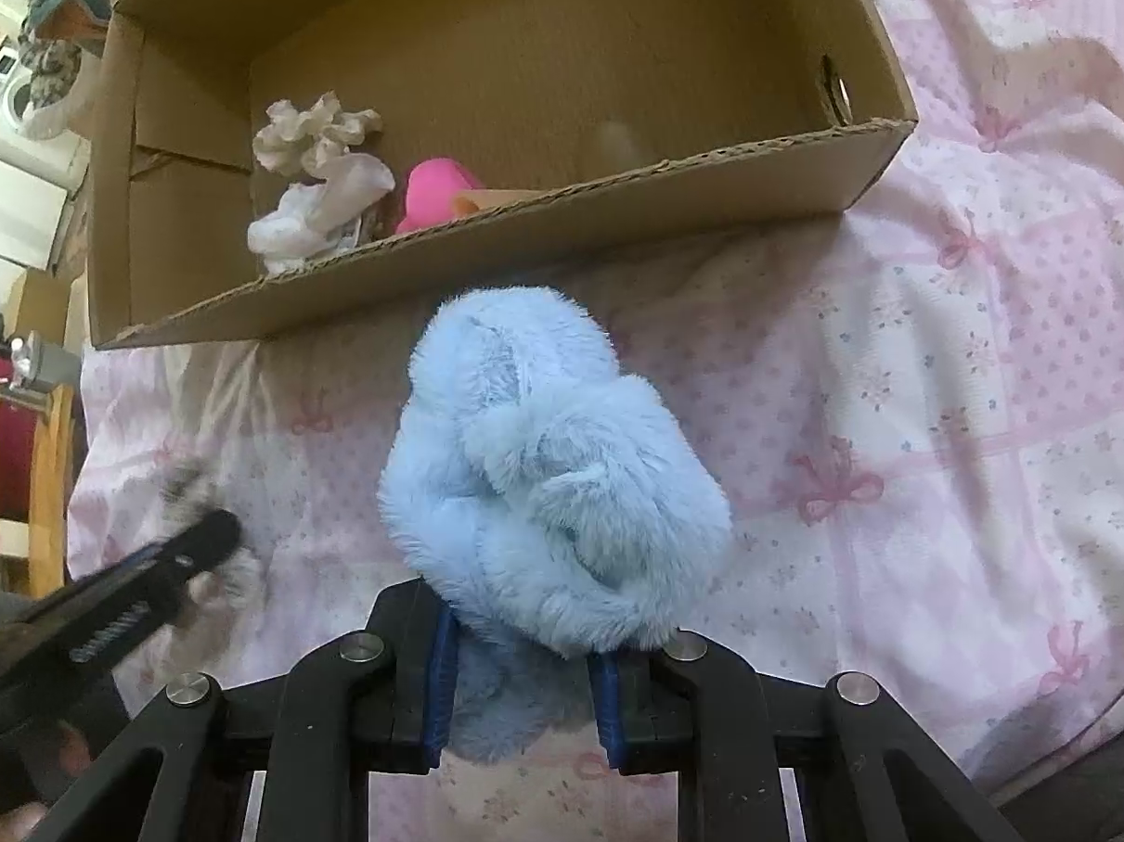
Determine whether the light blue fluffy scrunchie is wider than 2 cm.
yes
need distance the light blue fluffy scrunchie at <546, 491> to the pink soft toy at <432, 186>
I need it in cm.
Somewhere around 13.7 cm.
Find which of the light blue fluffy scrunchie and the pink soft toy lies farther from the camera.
The pink soft toy, by depth.
